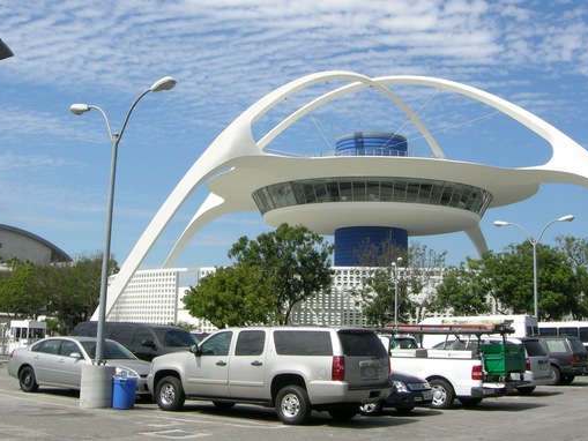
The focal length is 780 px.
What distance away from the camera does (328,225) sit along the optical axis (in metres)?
63.0

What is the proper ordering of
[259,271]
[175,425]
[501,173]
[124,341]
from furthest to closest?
[501,173], [259,271], [124,341], [175,425]

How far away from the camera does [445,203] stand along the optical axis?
58312 millimetres

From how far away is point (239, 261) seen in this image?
1906 inches

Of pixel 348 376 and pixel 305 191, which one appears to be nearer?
pixel 348 376

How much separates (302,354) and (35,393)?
882 cm

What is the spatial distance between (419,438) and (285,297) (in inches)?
1414

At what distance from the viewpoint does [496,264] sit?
51062 mm

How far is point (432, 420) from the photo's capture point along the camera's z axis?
16.3 meters

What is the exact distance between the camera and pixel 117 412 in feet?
53.4

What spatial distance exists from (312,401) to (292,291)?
113 ft

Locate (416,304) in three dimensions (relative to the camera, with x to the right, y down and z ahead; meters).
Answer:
(7.85, 5.37, 50.03)

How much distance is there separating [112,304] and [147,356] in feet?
82.3

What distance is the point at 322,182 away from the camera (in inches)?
2232

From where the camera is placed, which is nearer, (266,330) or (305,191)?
(266,330)

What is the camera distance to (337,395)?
14.2m

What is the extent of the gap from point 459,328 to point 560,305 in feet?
115

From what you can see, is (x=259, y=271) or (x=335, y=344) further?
(x=259, y=271)

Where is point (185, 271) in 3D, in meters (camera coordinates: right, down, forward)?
(-7.36, 3.48, 52.84)

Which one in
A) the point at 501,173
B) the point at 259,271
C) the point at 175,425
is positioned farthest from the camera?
the point at 501,173

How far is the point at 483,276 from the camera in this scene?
51.1m

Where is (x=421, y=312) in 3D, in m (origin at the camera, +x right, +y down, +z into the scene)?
(8.23, 5.95, 50.53)

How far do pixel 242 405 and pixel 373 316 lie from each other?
30856mm
